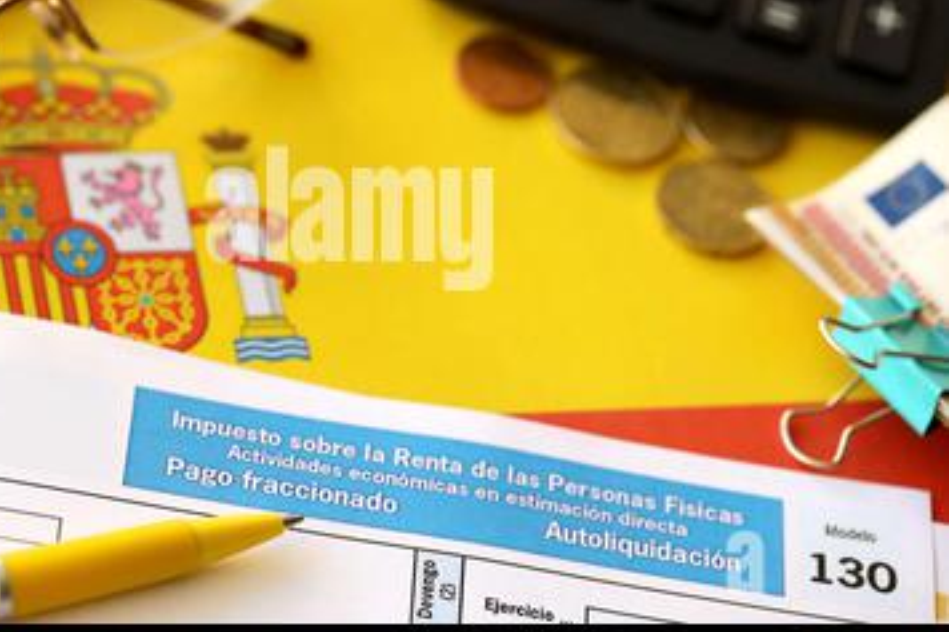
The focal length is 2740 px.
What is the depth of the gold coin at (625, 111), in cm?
47.8
